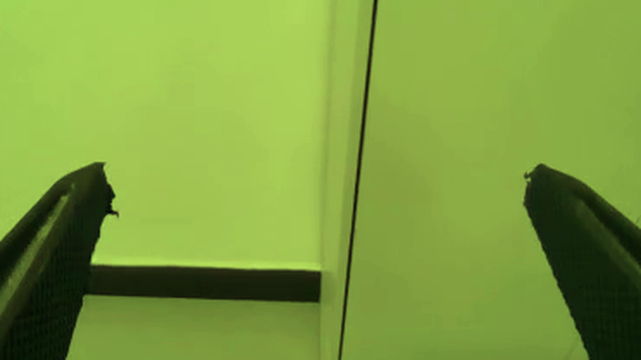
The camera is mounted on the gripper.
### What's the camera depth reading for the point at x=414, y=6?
31.0 cm.

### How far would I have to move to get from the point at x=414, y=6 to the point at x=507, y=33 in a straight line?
5.7 cm.

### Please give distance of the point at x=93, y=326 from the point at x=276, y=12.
46.3 cm.

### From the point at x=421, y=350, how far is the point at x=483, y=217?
16.0 cm.

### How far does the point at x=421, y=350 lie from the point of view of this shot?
50.0 cm.

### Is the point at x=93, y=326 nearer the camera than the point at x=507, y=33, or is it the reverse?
The point at x=507, y=33.

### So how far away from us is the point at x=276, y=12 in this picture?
54.0 cm.

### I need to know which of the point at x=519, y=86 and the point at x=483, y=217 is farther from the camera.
The point at x=483, y=217.

